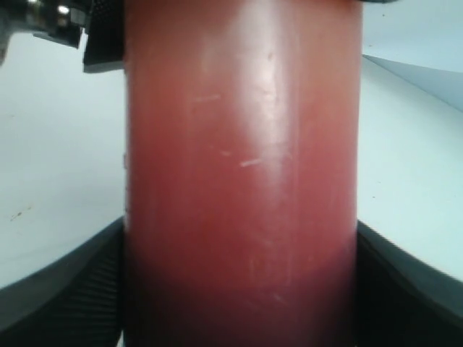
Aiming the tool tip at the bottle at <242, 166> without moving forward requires one millimetre to the right and forty-three millimetres up.
